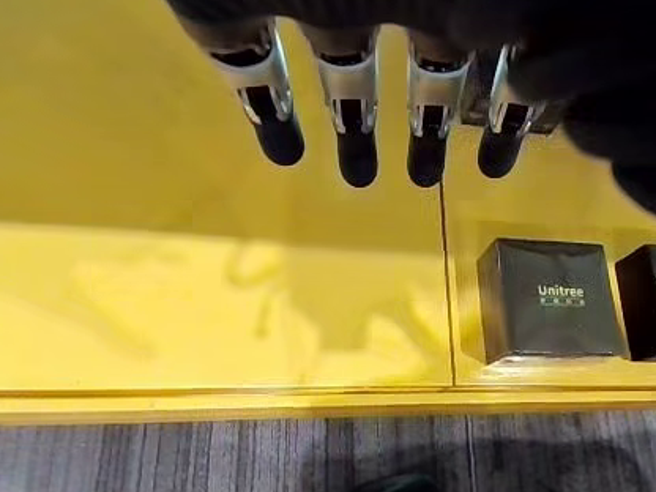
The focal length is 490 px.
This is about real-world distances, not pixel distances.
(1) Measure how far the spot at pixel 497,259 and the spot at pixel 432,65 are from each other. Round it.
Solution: Around 27 cm.
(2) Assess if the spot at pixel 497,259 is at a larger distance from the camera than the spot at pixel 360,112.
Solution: Yep
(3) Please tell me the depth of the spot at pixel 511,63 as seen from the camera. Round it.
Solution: The depth is 6 cm.
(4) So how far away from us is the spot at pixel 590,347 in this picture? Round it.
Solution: I'd say 34 cm.
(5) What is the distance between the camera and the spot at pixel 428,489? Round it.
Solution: 51 cm from the camera.
